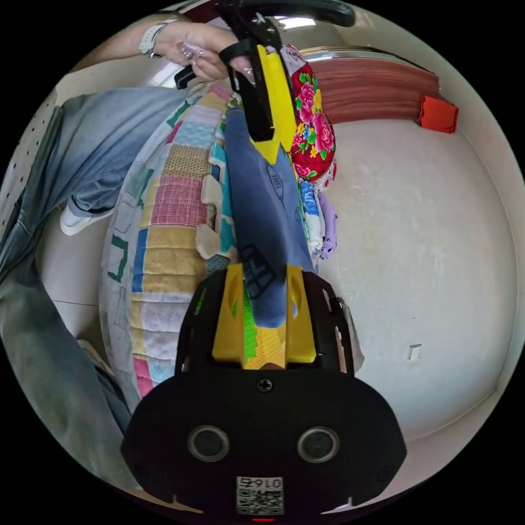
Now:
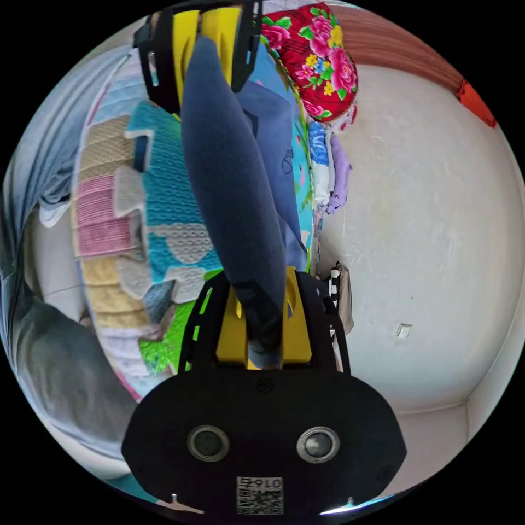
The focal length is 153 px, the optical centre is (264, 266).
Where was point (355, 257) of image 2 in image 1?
[352, 295]
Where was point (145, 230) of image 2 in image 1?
[221, 217]
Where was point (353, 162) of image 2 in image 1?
[337, 212]
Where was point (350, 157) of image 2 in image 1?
[335, 208]
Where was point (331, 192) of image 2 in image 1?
[323, 237]
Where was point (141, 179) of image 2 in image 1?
[220, 187]
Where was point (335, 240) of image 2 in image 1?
[332, 283]
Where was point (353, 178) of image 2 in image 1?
[340, 225]
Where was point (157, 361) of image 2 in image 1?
hidden
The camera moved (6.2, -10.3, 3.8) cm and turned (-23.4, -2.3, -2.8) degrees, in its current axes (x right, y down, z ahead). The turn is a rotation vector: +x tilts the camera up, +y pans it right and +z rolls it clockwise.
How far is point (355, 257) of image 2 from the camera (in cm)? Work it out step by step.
In image 1: (352, 295)
Lens distortion: too large to triangulate
Depth by eye ~ 88.6 cm
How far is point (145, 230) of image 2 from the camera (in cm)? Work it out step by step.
In image 1: (221, 217)
Lens distortion: too large to triangulate
Depth by eye ~ 11.1 cm
